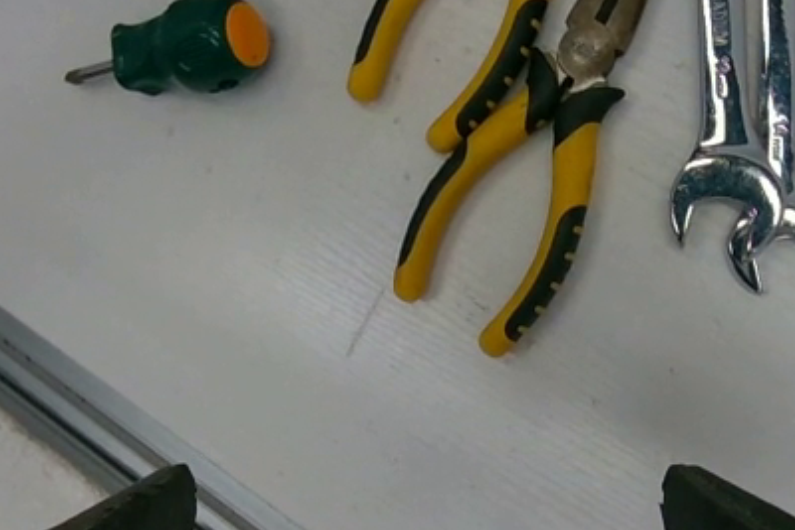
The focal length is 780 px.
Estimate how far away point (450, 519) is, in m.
0.29
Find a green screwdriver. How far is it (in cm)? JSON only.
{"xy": [207, 42], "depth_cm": 27.0}
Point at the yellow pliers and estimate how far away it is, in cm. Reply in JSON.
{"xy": [569, 92], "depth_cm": 25.4}
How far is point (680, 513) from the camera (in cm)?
14.0
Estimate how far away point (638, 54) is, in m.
0.25
